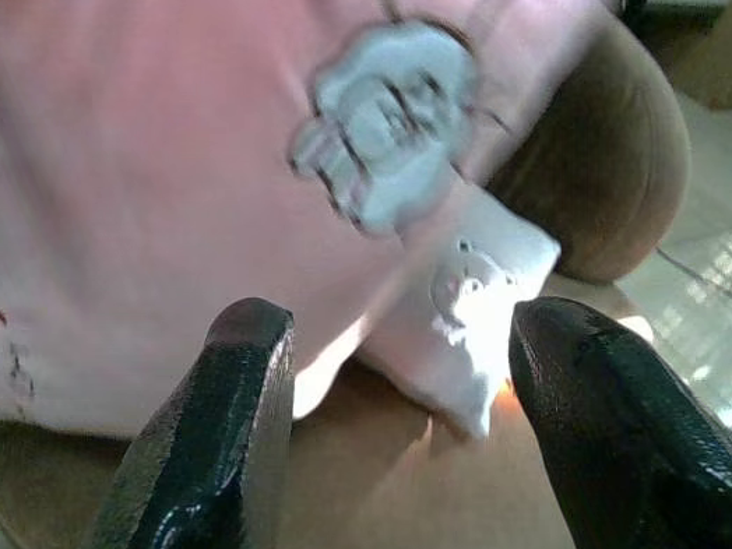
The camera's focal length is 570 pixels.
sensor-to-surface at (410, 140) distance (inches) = 10.0
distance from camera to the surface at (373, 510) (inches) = 17.5
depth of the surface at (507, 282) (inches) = 19.3
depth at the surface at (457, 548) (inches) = 17.7
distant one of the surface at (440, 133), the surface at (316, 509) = surface at (316, 509)
